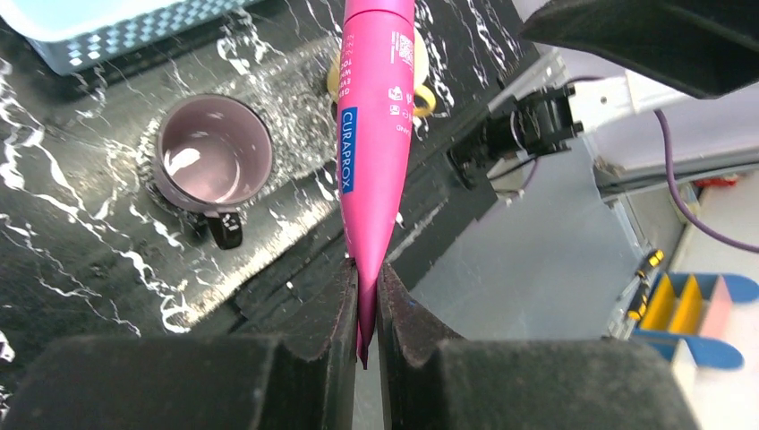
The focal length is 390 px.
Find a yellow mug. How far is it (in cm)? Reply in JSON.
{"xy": [422, 111], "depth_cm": 43.9}
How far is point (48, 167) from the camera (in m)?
0.311
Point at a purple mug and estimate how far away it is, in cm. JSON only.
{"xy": [212, 161], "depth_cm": 38.0}
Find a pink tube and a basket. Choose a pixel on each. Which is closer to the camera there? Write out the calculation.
Pink tube: at (375, 102), depth ≈ 13.8 cm
Basket: at (80, 31), depth ≈ 26.3 cm
Comparison: 13.8 < 26.3
Closer: pink tube
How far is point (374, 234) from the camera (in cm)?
12.8
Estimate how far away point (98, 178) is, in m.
0.329
